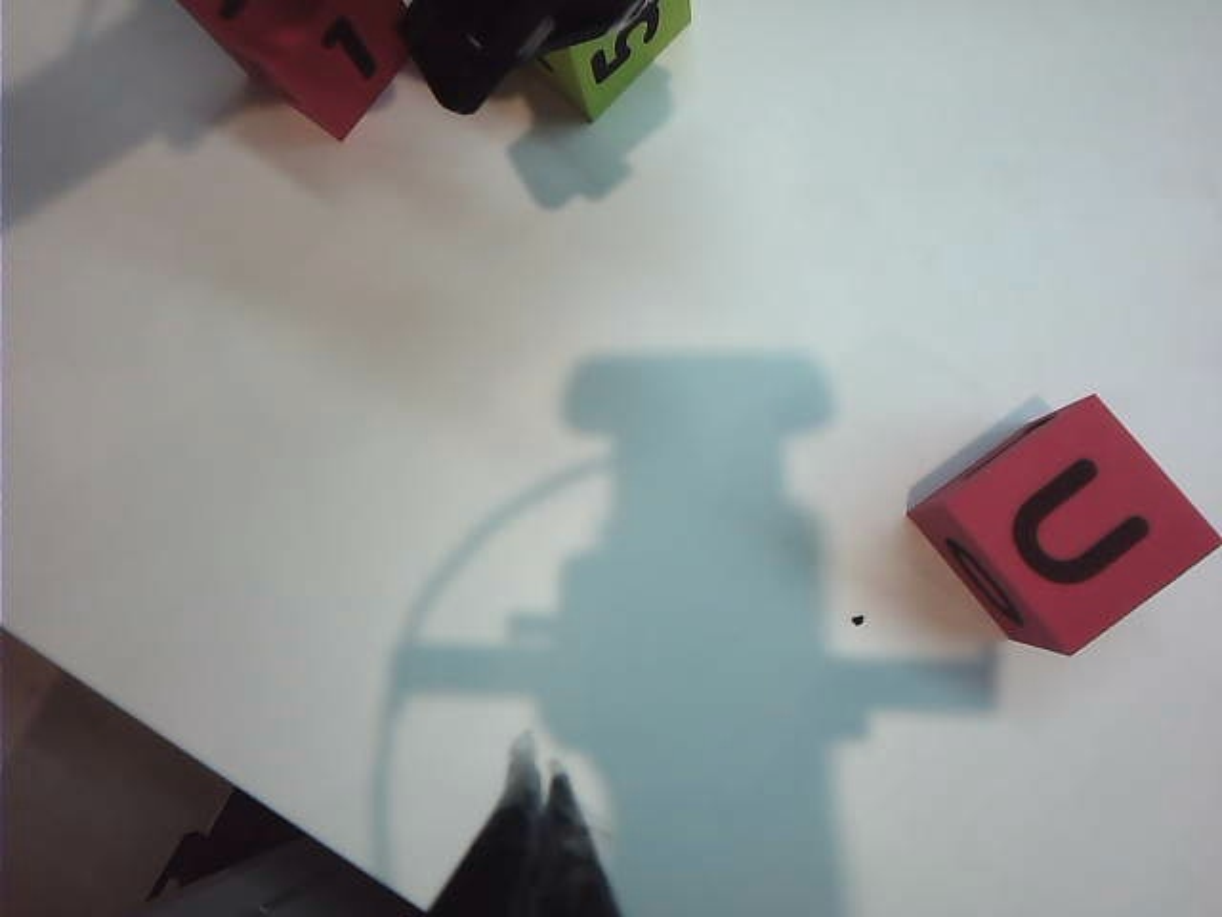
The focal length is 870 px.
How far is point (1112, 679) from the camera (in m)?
0.271
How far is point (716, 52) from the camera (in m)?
0.313
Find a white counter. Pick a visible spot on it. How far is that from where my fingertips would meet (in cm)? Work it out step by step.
Where the fingertips would meet: pixel (540, 794), depth: about 9.6 cm
White counter: pixel (342, 381), depth: about 31.3 cm
Ahead = object depth - fingertip depth = 31.3 - 9.6 = 21.7 cm
Right of the fingertips: about -9.2 cm
Down from the fingertips: about -6.4 cm
Total distance = sqrt(ahead^2 + right^2 + down^2) = sqrt(21.7^2 + (-9.2)^2 + (-6.4)^2) = 24.4 cm
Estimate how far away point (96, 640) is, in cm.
31.1
